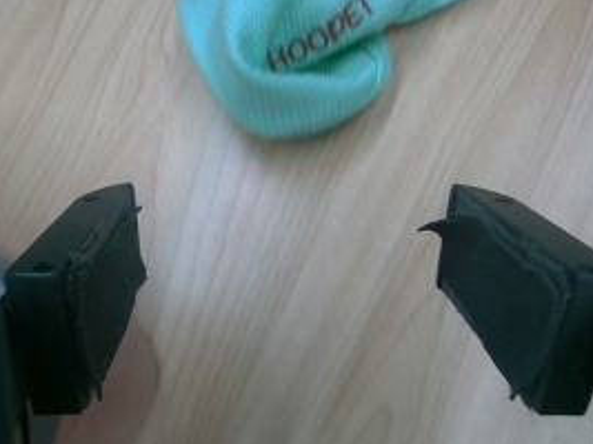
Point (549,81) closer than 39 cm to the lens? -> Yes.
Give an estimate of the distance between point (3,107) and point (549,81). [centimetres] -> ~24.9 cm.
Point (3,107) — depth? [centimetres] -> ~23.5 cm.
